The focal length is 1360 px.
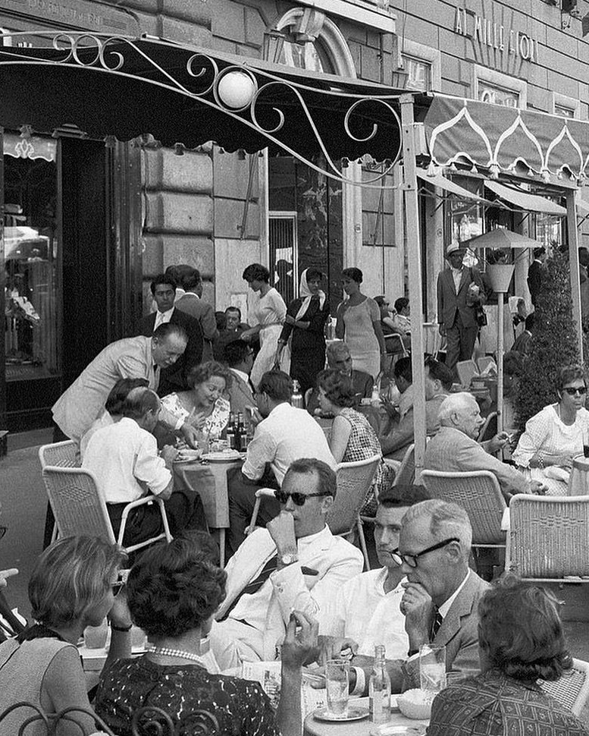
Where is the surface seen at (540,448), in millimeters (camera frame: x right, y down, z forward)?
(1584, 521, 8810)

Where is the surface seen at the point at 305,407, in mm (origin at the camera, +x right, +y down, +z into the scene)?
(101, 352, 12082)

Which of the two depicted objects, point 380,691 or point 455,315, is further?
point 455,315

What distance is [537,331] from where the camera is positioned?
37.2 feet

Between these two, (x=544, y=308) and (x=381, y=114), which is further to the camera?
(x=544, y=308)

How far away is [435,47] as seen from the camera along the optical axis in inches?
843

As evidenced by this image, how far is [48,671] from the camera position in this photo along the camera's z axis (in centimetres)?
341

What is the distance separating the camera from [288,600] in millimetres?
5058

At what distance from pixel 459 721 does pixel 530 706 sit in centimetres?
17

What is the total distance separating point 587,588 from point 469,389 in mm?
4953

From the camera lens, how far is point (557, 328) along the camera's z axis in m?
11.3

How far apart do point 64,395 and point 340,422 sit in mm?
1781

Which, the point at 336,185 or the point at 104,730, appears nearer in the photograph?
the point at 104,730

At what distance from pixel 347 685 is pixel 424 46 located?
17834 millimetres

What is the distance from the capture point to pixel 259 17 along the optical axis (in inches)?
634

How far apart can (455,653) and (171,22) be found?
33.9 ft

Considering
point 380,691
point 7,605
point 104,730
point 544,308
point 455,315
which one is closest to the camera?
point 104,730

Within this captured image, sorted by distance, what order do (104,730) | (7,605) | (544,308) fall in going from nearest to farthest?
(104,730) < (7,605) < (544,308)

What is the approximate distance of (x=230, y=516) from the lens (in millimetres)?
8209

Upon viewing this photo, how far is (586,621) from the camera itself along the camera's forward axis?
7.50 metres

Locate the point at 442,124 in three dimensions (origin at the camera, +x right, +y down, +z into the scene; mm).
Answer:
(865, -1426, 7974)

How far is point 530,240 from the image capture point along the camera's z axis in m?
13.1

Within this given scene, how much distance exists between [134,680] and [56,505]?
404 centimetres
